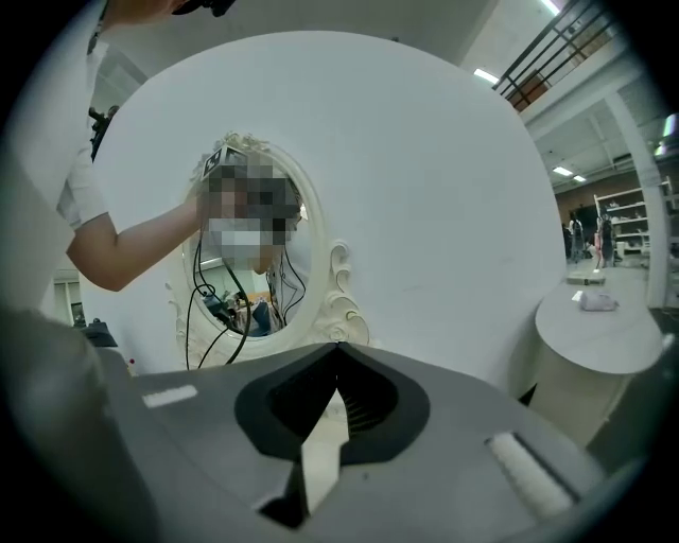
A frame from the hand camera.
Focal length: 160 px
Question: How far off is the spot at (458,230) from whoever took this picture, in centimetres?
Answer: roughly 42.9 centimetres

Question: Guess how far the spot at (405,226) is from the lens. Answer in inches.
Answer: roughly 16.5 inches

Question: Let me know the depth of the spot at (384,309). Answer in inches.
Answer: roughly 16.4 inches

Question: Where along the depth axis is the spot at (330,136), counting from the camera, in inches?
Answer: roughly 15.9 inches

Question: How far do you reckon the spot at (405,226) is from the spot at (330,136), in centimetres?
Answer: roughly 35.3 centimetres

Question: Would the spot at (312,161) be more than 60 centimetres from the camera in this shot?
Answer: no

